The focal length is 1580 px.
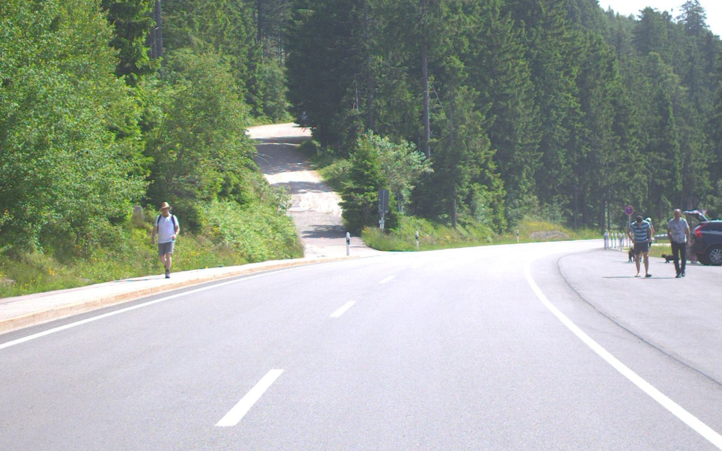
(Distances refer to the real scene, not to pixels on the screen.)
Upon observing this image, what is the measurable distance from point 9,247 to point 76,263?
14.6ft

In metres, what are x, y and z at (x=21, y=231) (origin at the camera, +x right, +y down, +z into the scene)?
(-7.51, 0.14, 34.95)

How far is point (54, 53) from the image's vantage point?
113 ft

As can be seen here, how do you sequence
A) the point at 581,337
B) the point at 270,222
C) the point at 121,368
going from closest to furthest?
the point at 121,368
the point at 581,337
the point at 270,222

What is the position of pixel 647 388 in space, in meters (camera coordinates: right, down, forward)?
(2.56, 1.45, 14.12)

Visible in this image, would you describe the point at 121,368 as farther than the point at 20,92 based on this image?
No

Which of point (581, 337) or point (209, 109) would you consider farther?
point (209, 109)

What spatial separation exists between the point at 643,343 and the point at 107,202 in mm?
20057

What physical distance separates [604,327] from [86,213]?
18.6 metres

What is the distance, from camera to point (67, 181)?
33.2m

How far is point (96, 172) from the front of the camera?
36.8m

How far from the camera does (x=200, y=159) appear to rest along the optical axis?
53.6 metres

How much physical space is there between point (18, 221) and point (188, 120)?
23099mm

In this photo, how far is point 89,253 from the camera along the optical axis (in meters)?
38.0

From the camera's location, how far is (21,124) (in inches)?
1301

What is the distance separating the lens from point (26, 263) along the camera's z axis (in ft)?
106

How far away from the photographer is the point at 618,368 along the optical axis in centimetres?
1603

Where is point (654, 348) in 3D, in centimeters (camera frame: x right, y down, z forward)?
(342, 143, 1841)

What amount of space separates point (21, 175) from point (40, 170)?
0.65m

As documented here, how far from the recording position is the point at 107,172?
3763 cm

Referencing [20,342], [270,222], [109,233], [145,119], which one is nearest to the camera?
[20,342]

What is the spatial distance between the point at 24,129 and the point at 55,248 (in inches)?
152

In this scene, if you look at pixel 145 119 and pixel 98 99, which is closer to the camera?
pixel 98 99
